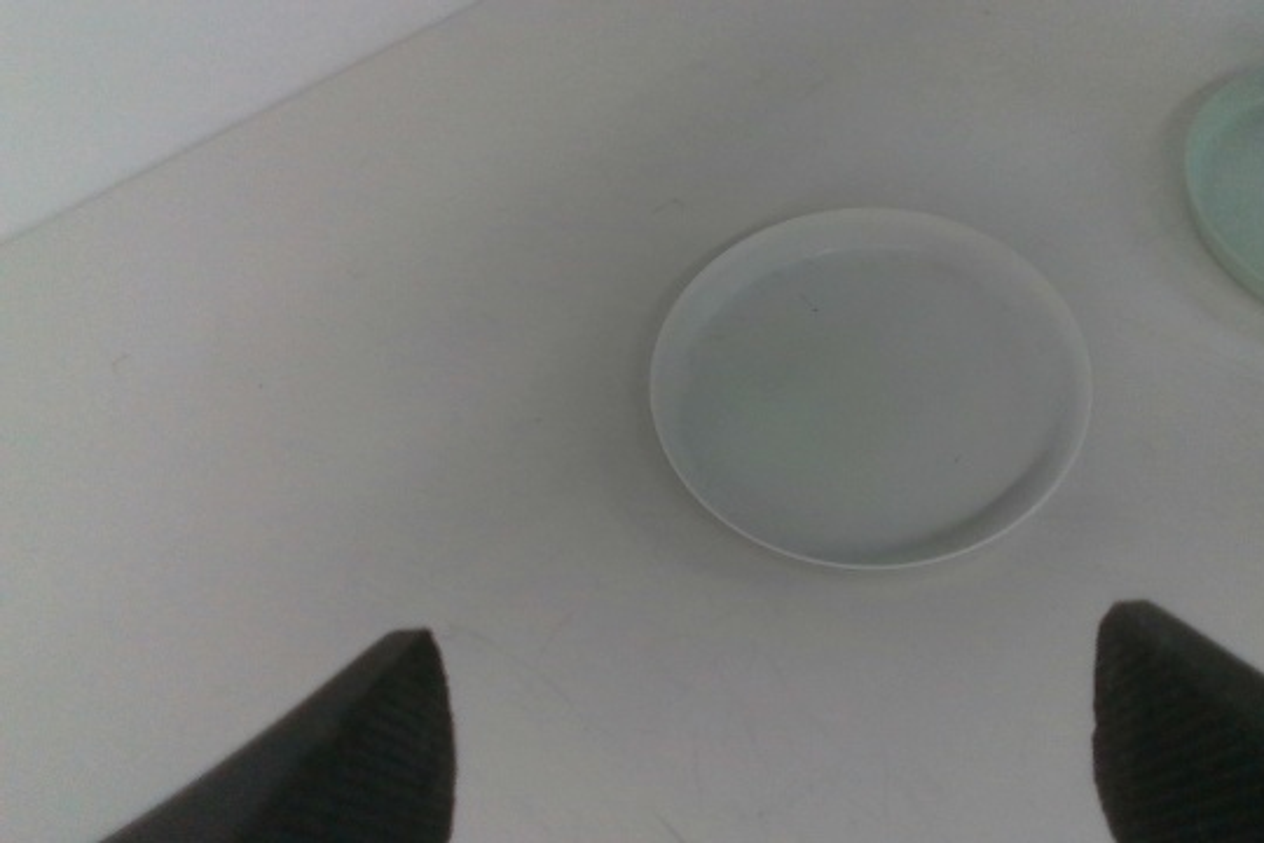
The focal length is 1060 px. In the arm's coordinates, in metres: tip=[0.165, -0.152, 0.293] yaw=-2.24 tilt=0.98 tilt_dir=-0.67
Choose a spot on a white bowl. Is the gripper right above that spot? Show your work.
White bowl: at (871, 385)
Where the gripper would land: below the picture
Offset right in the picture ≈ 0.049 m
Offset up in the picture ≈ 0.241 m
Picture right, in the arm's axes = (cos(yaw), sin(yaw)) = (cos(-2.24), sin(-2.24)) = (-0.620, -0.784)
Picture up, in the arm's axes = (-sin(yaw), cos(yaw)) = (0.784, -0.620)
Move = offset right * picture right + offset up * picture up = 0.049 * (-0.620, -0.784) + 0.241 * (0.784, -0.620) = (0.159, -0.188) m
New position = tip + move = (0.165, -0.152) + (0.159, -0.188) = (0.324, -0.340) m
Distance to move = sqrt(0.159^2 + (-0.188)^2) = 0.246 m
Lined up (within 0.02 m)? 0.246 >= 0.02, so no
